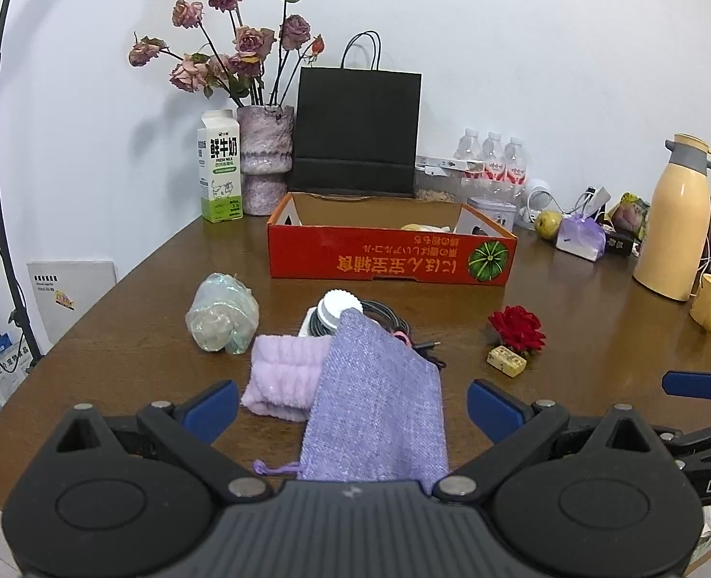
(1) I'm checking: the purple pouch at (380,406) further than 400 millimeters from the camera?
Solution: No.
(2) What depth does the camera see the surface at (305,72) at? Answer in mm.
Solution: Roughly 643 millimeters.
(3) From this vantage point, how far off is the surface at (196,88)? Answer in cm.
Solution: Roughly 54.2 centimeters.
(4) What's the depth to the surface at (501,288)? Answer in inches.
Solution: Roughly 18.6 inches.
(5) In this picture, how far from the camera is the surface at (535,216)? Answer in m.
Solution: Roughly 0.831 meters.
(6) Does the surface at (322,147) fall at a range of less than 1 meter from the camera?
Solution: Yes.
